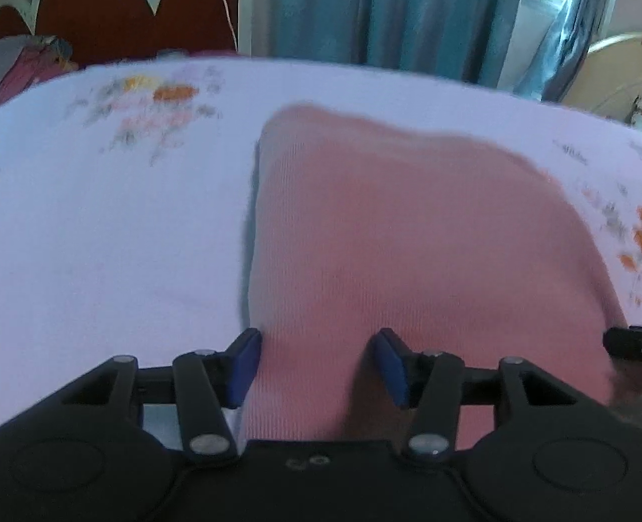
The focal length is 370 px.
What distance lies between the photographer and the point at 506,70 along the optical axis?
1.184 meters

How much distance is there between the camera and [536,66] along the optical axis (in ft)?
3.703

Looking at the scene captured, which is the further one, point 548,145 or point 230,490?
point 548,145

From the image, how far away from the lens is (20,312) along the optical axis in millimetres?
188

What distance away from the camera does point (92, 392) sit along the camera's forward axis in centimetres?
7.7

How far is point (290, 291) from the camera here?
173mm

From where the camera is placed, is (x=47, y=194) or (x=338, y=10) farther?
(x=338, y=10)

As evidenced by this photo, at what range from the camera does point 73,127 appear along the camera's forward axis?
1.180ft

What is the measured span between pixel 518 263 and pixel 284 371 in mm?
147

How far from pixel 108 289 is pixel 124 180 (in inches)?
4.95

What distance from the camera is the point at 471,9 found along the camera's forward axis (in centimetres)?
98.1

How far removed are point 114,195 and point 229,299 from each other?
0.154 meters

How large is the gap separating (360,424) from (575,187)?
37.9cm

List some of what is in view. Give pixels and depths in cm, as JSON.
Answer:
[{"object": "red scalloped headboard", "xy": [129, 6], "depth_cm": 103.2}, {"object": "white floral sheet", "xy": [79, 236], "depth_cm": 24.0}]

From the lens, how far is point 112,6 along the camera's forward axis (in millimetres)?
1019

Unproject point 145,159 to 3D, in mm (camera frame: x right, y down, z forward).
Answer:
(-168, -96, 318)

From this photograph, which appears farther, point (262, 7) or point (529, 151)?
point (262, 7)

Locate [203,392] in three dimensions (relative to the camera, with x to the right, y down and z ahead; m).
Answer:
(-0.028, 0.031, 0.081)
